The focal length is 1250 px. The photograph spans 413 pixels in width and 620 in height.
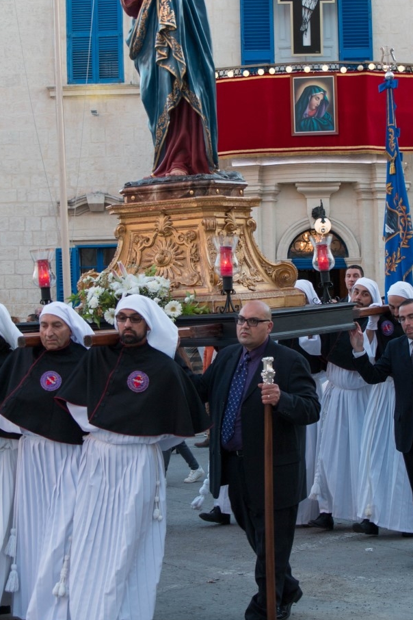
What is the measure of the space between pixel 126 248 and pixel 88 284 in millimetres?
515

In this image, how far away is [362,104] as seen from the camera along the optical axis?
19.5 m

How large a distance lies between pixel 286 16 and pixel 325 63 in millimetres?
1383

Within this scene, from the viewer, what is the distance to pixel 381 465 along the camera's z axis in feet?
30.7

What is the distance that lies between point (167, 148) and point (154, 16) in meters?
1.04

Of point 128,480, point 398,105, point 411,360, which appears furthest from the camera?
point 398,105

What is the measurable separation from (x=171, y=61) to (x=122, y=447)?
4023 mm

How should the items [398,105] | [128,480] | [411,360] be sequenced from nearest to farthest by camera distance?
[128,480] → [411,360] → [398,105]

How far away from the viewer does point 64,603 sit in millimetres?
6554

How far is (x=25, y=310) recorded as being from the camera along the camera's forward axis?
2034cm

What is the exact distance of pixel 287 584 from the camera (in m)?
6.85

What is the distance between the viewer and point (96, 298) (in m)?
8.38

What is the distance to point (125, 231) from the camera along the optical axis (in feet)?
31.7

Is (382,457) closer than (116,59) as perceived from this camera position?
Yes

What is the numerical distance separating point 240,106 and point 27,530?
44.0 feet

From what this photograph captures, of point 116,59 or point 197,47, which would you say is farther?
point 116,59

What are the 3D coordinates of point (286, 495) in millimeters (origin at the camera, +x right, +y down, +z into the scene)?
(422, 968, 6643)

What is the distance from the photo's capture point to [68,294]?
64.2 ft

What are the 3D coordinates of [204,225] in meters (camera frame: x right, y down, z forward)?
(-0.01, -0.62, 9.21)

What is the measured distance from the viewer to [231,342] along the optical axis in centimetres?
802

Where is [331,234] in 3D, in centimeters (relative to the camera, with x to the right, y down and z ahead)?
(201, -121, 1999)

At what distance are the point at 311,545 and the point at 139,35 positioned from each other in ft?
13.5

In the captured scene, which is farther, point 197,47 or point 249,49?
point 249,49
